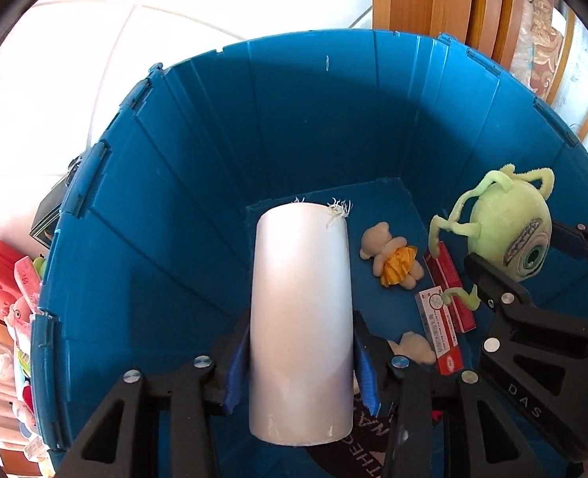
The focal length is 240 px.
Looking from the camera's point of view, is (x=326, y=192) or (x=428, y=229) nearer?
(x=428, y=229)

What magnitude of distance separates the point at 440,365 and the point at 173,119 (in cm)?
45.2

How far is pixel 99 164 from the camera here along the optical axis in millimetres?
114

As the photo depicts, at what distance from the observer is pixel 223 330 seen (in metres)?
0.232

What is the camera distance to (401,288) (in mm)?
340

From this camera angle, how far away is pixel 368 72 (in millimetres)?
268

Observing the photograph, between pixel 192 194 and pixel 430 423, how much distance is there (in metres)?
0.265

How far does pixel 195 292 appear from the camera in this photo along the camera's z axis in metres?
0.201

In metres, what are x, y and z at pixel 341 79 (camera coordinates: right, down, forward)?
(0.063, -0.219, 0.276)

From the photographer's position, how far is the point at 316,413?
0.071m

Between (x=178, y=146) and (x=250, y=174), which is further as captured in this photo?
(x=250, y=174)

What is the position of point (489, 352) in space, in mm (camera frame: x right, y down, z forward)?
(74, 42, 62)

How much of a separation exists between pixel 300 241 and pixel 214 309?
0.551 ft

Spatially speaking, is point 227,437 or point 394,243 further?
point 394,243

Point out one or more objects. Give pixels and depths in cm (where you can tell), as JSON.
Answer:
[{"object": "yellow skirt", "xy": [391, 259], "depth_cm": 33.5}, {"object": "white cylinder", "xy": [302, 322], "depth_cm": 8.6}, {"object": "monster", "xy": [509, 231]}, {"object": "deep blue bin", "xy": [284, 116], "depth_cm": 31.6}]

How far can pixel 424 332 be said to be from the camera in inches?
11.87

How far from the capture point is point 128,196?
13.8cm

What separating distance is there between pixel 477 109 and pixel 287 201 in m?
0.351
